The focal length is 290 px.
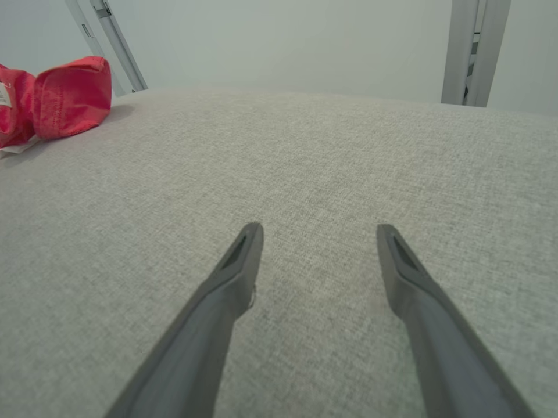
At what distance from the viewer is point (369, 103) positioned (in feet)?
0.812

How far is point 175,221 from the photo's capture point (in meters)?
0.164

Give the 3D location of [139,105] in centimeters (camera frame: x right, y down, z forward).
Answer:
(-17.6, -13.2, 38.1)

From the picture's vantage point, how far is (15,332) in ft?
0.442

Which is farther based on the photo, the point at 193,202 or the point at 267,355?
the point at 193,202

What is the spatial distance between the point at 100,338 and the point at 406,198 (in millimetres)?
146

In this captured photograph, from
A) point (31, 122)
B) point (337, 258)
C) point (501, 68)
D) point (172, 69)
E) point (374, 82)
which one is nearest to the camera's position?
point (337, 258)

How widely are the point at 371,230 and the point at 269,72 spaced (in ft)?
2.154

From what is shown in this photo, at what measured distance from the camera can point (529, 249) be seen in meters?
0.100

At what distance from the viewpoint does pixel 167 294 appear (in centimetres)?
12.7

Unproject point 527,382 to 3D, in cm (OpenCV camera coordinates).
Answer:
(6.9, 4.8, 7.0)

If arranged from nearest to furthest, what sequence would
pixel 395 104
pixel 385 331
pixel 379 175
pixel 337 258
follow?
pixel 385 331 → pixel 337 258 → pixel 379 175 → pixel 395 104

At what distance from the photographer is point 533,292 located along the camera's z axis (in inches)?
3.44

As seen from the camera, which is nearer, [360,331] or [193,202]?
[360,331]

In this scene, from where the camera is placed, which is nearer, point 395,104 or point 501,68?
point 395,104

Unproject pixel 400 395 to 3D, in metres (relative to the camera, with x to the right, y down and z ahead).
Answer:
(0.034, 0.053, 0.077)

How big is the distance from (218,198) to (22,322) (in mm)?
106

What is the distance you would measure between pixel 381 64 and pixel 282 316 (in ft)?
1.789

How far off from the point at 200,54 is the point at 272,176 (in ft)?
2.493

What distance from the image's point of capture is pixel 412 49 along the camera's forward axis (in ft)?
1.525

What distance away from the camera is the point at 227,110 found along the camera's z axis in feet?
0.967

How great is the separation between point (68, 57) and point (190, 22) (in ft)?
1.267

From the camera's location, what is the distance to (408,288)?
0.075 meters
